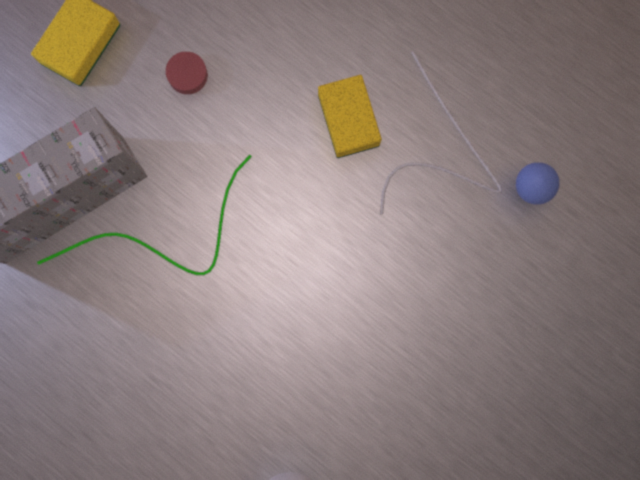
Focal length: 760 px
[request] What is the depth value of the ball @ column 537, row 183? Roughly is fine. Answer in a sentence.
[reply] It's about 99 cm away.
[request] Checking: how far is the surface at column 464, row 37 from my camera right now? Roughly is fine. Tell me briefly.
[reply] Depth: 107 cm.
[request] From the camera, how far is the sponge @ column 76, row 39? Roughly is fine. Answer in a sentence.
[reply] The camera is 103 cm from the sponge @ column 76, row 39.
